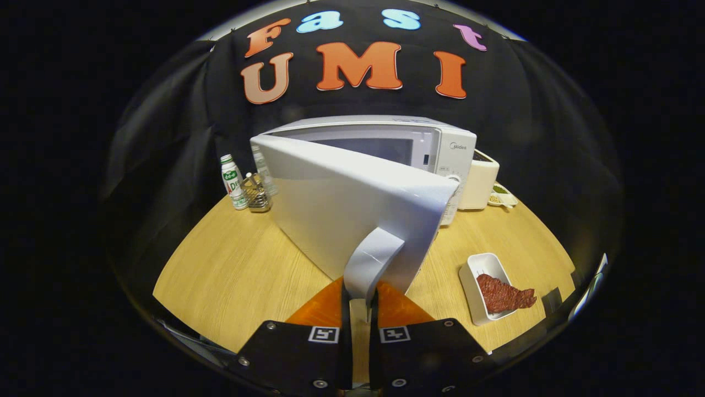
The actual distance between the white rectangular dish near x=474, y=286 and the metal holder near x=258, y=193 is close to 60.8 centimeters.
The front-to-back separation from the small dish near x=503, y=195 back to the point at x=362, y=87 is 11.1 centimeters.
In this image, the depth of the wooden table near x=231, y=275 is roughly 28.6 centimeters.
